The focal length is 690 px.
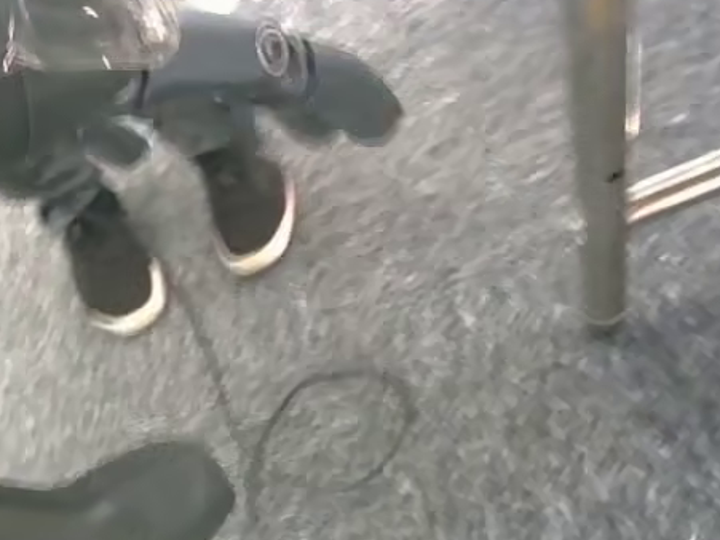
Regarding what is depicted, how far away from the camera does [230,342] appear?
0.531 m

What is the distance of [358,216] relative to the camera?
1.872 ft

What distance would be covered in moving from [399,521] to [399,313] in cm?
14.8

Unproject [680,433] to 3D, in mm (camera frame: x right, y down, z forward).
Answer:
(185, 96, 438)

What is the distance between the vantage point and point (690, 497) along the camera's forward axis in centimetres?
41.9

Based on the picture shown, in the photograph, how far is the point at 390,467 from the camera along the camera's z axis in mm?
459

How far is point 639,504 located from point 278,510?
0.216m

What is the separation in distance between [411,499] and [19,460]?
30.8cm

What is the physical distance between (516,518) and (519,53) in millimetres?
389

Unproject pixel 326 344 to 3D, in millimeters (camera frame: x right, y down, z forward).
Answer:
(-27, 55, 514)

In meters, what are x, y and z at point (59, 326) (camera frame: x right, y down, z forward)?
(-0.265, 0.050, 0.574)

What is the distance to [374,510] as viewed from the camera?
1.463 ft

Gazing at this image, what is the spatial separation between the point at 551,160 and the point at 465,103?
0.095m

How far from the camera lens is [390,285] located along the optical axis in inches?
20.88

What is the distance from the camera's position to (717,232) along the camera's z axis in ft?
1.645

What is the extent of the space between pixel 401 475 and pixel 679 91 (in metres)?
0.360

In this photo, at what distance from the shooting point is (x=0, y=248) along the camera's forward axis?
640mm

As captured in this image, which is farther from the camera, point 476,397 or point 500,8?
point 500,8

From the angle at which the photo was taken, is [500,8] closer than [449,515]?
No

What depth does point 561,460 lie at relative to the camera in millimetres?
442
